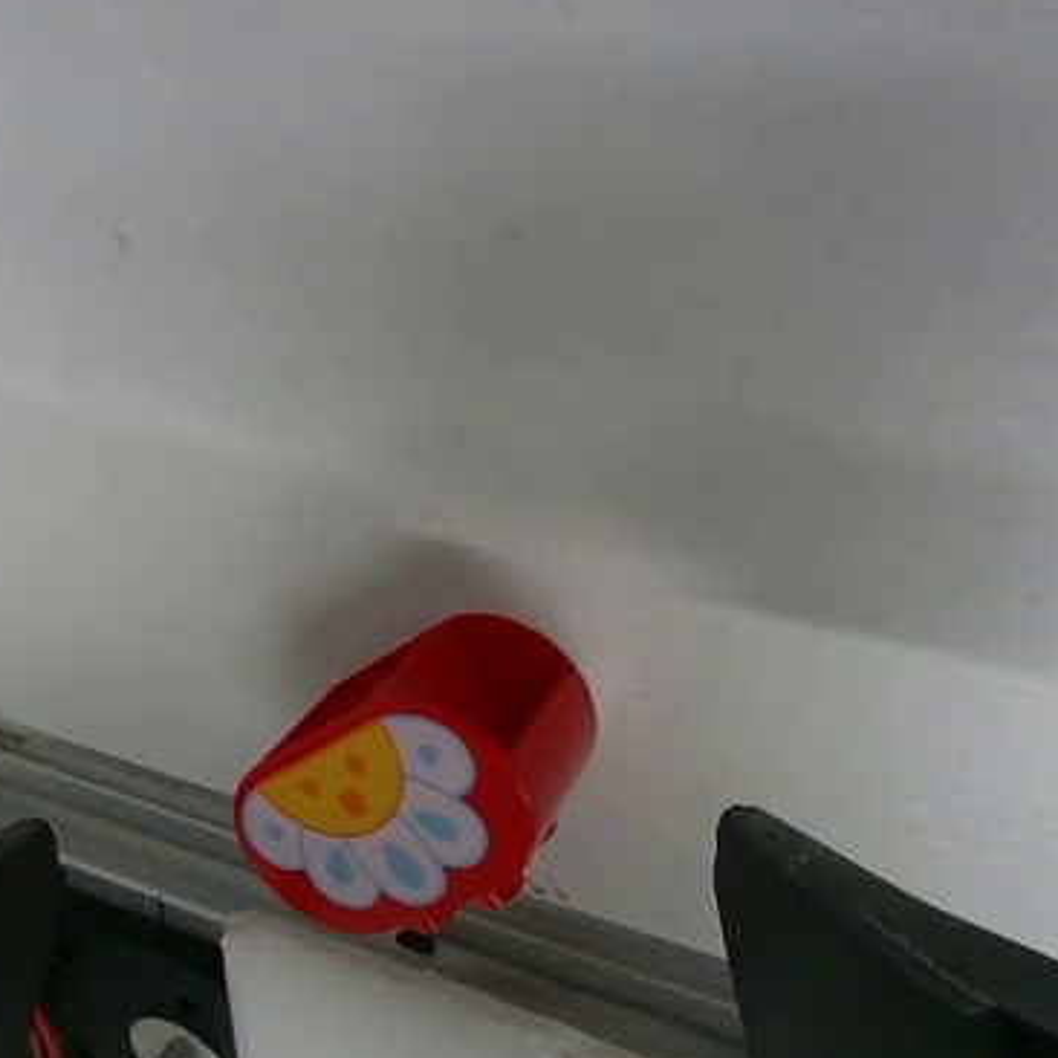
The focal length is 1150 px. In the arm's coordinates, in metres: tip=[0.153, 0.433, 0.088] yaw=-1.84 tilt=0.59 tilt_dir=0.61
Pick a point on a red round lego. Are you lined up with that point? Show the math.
Red round lego: pixel (403, 807)
Going straight down, the gripper lands at: (497, 709)
Error right in the picture ≈ -0.014 m
Error up in the picture ≈ -0.018 m
Picture right, in the arm's axes = (cos(yaw), sin(yaw)) = (cos(-1.84), sin(-1.84)) = (-0.266, -0.964)
Picture up, in the arm's axes = (-sin(yaw), cos(yaw)) = (0.964, -0.266)
Move = error right × picture right + error up × picture up = -0.014 × (-0.266, -0.964) + (-0.018) × (0.964, -0.266) = (-0.014, 0.018) m
Target = tip + move = (0.153, 0.433) + (-0.014, 0.018) = (0.139, 0.451) m
Distance to move = √((-0.014)² + 0.018²) = 0.023 m
Lined up (within 0.02 m)? 0.023 ≥ 0.02, so no
